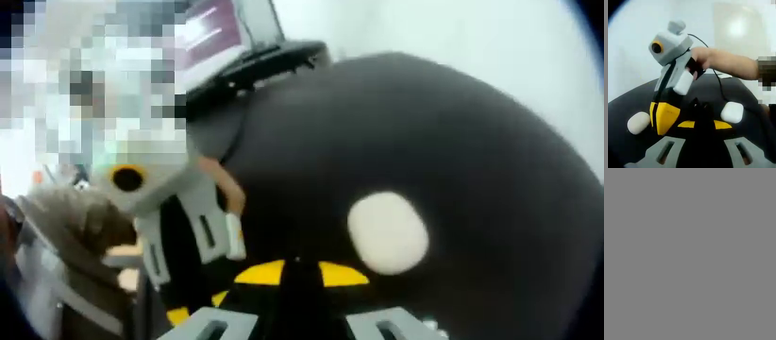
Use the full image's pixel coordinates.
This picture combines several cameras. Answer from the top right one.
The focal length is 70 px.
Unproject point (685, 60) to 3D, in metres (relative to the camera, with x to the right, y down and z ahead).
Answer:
(-0.011, -0.036, 0.108)

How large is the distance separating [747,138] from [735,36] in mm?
757

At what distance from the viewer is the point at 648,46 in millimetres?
484

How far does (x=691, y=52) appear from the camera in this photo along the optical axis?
0.386 feet

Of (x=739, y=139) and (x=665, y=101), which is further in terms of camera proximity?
(x=665, y=101)

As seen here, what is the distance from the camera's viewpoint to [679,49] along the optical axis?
108 mm

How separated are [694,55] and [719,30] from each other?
0.657 metres

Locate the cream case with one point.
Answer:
(638, 122)

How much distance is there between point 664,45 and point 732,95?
9.49 inches

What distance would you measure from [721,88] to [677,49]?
24.4cm

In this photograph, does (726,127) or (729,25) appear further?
(729,25)

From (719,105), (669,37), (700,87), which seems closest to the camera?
(669,37)

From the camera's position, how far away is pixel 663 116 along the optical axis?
0.076 m

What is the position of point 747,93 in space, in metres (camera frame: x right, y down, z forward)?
(0.200, 0.036, 0.216)

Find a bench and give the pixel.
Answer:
(622,108)

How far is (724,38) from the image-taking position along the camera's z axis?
544 mm

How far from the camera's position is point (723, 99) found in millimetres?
205

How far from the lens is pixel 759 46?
435 millimetres

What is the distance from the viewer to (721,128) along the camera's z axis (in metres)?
0.071
